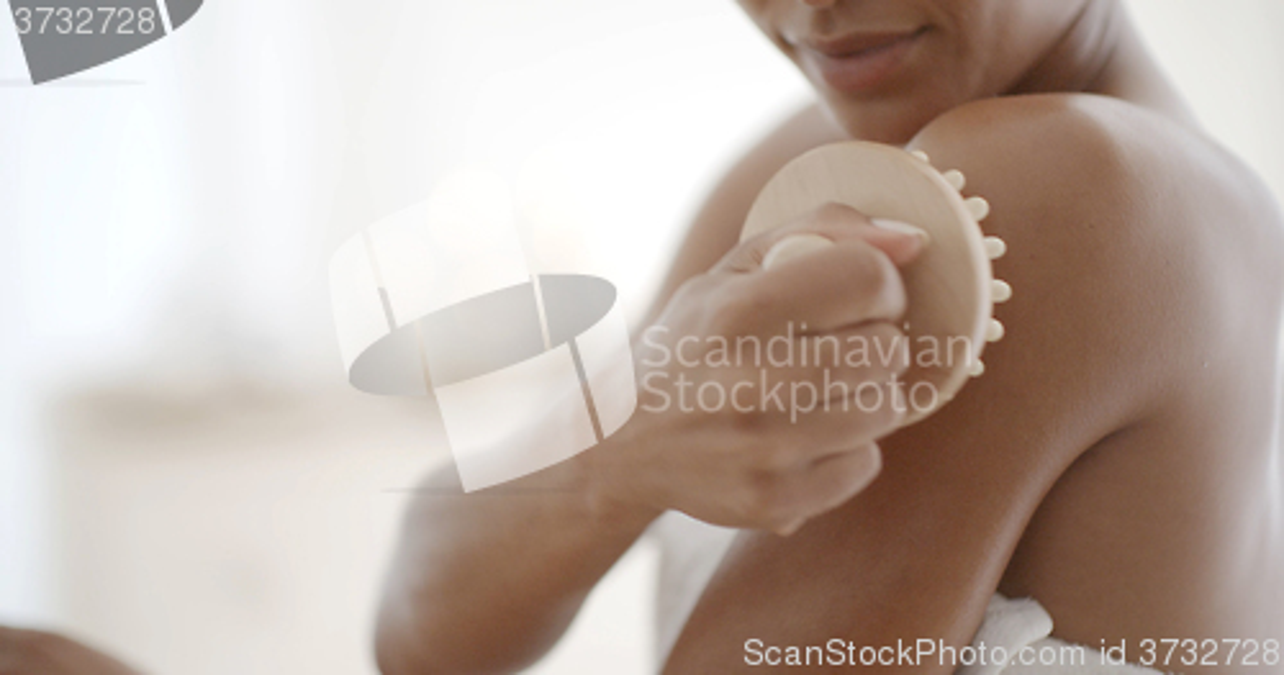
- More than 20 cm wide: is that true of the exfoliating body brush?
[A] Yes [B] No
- [B] No
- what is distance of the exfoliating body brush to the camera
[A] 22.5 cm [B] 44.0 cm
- [B] 44.0 cm
